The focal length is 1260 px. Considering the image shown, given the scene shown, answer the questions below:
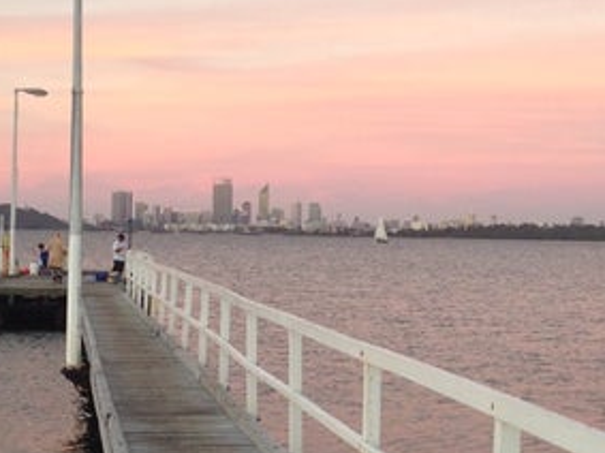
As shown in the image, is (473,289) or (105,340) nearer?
(105,340)

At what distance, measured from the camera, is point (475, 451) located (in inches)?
696

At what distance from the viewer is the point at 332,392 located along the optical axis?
79.3ft

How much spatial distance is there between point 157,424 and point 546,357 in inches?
902

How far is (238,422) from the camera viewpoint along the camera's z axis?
39.3 ft

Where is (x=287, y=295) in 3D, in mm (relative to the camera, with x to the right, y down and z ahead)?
(-763, 3574, 64720)

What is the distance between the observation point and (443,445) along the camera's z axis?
18147 mm

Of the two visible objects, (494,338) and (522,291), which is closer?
(494,338)

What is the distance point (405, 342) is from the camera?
124ft

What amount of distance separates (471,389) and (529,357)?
2881cm

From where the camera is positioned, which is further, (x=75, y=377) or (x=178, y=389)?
(x=75, y=377)

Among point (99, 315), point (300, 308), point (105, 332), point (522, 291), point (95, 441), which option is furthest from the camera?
point (522, 291)

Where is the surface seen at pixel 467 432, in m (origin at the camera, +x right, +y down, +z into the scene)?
(2.50, 3.13, 19.06)

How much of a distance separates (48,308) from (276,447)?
27894 millimetres

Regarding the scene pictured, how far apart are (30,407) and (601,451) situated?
18.8 meters

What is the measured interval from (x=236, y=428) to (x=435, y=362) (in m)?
21.2

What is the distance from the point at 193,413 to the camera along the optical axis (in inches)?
503

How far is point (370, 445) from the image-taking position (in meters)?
7.11

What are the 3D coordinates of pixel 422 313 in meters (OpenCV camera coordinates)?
(4.96, 3.59, 52.00)

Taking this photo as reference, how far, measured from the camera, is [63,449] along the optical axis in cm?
1756

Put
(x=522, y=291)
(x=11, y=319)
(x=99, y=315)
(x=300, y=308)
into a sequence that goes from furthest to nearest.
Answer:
1. (x=522, y=291)
2. (x=300, y=308)
3. (x=11, y=319)
4. (x=99, y=315)

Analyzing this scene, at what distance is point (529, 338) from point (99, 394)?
27.4 meters

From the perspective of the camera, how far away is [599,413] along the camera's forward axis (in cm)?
2320
